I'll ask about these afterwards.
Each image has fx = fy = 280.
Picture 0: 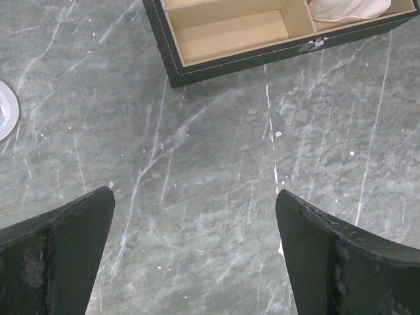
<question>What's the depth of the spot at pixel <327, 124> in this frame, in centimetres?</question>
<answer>37.6</answer>
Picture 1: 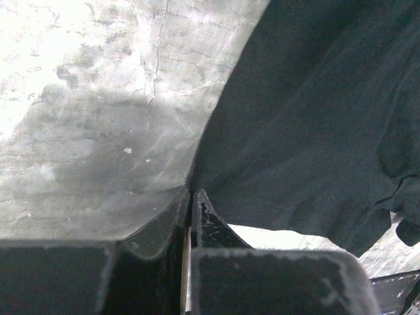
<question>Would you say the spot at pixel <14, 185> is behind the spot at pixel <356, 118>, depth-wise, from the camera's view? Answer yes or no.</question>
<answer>no</answer>
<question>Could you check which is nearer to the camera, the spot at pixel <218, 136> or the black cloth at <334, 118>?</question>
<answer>spot at pixel <218, 136></answer>
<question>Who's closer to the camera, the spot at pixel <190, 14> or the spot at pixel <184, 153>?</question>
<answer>spot at pixel <190, 14></answer>
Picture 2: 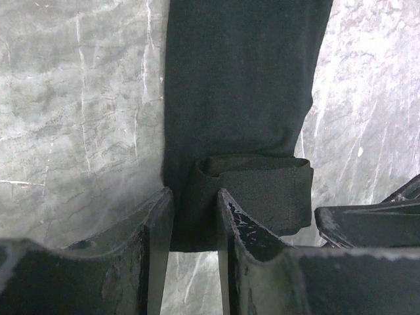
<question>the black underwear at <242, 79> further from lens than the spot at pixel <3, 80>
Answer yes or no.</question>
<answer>yes</answer>
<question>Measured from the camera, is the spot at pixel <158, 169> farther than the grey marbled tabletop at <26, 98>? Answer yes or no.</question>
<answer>yes</answer>
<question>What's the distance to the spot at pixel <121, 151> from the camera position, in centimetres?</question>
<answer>13.4</answer>
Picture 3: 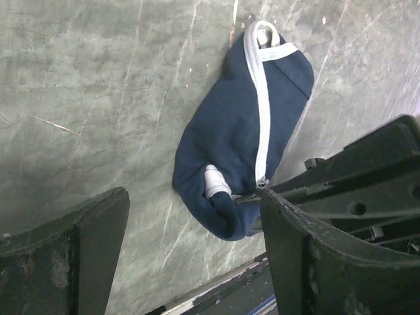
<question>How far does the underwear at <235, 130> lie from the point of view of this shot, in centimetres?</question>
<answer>17.8</answer>
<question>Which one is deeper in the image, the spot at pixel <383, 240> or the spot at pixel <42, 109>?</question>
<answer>spot at pixel <383, 240></answer>
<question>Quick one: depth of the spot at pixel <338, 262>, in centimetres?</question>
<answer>6.2</answer>
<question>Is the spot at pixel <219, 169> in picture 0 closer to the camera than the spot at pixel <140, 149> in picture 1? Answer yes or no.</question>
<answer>no</answer>
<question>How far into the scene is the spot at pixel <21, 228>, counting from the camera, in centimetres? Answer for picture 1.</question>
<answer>12.2</answer>
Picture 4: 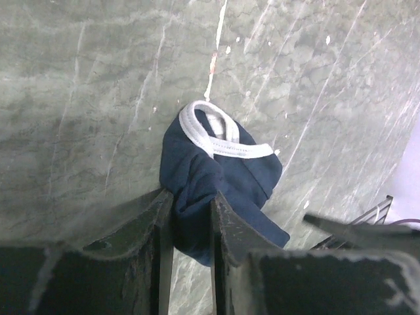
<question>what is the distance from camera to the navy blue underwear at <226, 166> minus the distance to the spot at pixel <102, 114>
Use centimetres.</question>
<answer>4.9</answer>
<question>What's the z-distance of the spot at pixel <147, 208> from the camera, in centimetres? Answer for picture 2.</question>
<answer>10.9</answer>
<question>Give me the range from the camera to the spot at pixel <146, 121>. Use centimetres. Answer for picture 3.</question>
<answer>15.2</answer>
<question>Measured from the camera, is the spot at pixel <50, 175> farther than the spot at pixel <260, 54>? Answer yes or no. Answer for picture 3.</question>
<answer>no</answer>
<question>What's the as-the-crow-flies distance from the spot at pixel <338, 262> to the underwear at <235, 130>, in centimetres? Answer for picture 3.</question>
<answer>12.3</answer>
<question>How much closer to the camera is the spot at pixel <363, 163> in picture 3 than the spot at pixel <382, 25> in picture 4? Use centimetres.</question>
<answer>10.5</answer>
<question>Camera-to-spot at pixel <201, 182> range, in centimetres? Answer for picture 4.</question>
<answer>13.7</answer>
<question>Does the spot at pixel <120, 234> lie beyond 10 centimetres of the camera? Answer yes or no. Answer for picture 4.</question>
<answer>no</answer>
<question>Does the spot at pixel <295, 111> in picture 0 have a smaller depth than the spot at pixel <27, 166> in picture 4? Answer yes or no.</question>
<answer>no</answer>
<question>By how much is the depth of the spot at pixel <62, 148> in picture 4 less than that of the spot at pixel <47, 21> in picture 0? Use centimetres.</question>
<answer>18.4</answer>
